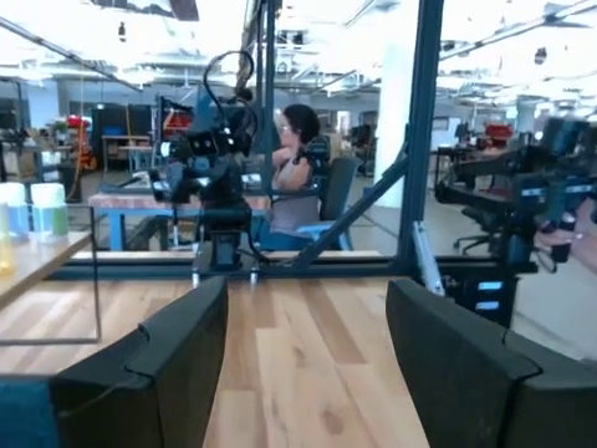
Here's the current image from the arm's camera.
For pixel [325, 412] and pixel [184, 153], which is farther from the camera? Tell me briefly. Pixel [184, 153] lies farther out.
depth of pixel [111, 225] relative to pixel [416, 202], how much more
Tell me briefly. 930 millimetres farther.
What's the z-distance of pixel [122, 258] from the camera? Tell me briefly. About 807 millimetres.
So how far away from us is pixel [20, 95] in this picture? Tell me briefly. The camera is 4311 millimetres from pixel [20, 95].
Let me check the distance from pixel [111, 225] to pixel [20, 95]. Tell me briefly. 3739 millimetres or so.
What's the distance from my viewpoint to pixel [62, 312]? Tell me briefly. Estimated at 594 millimetres.
